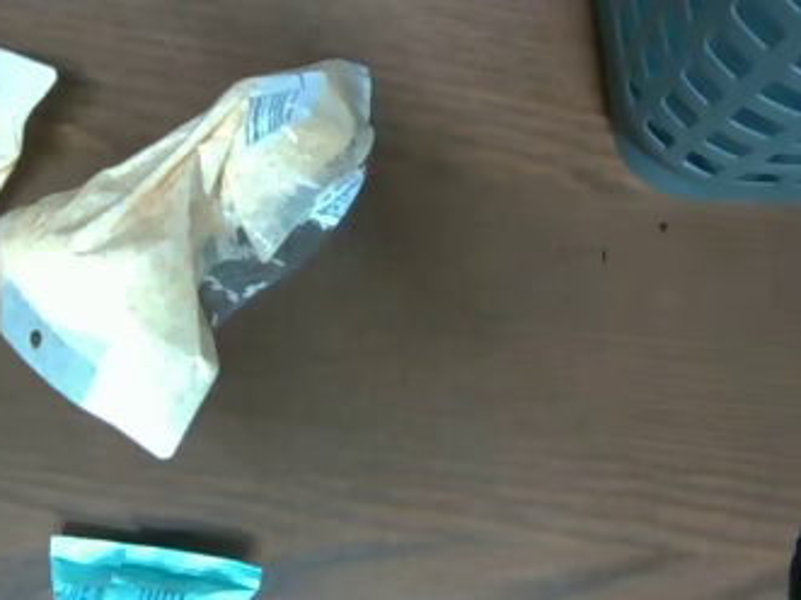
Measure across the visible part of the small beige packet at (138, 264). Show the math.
Real size ≈ 17.1 cm
Edge pixels: (51, 385), (274, 75)
Size in the image = √((274 - 51)² + (385 - 75)²) = 382 px
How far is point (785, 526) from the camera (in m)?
0.364
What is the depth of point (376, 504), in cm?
35.1
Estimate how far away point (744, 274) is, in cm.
40.4
